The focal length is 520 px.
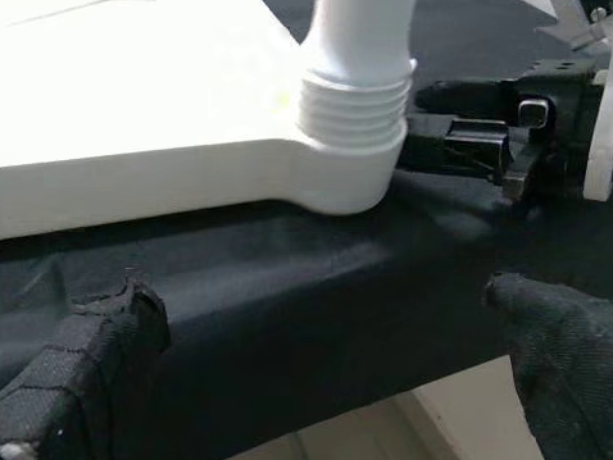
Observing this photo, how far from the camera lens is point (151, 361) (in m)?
0.094

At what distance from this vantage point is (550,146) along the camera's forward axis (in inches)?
9.51

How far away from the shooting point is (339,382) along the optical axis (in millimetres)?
239

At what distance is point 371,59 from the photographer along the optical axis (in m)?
0.209

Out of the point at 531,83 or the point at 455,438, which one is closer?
the point at 531,83

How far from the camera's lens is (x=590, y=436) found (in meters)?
0.073

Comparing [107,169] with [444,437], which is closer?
[107,169]

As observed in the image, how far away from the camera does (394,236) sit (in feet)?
0.772

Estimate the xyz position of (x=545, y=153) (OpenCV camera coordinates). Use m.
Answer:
(0.109, -0.035, 0.242)

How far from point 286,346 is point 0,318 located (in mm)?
110

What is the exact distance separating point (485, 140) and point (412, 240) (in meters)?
0.055

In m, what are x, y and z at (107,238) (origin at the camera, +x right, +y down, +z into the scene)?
(-0.086, 0.004, 0.219)

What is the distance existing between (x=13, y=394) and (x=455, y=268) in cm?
20.0

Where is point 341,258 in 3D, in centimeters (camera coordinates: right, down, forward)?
(1.5, 1.2, 22.4)

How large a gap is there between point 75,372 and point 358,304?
0.540 feet

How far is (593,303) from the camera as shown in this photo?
8.2cm

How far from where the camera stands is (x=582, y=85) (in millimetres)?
234

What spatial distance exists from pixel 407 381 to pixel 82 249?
165mm

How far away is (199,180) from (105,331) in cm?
15.5

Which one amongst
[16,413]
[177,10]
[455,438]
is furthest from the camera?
[455,438]

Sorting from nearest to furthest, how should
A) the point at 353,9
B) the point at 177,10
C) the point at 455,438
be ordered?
1. the point at 353,9
2. the point at 177,10
3. the point at 455,438

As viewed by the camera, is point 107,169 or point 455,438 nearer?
point 107,169

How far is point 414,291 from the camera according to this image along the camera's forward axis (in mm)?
232
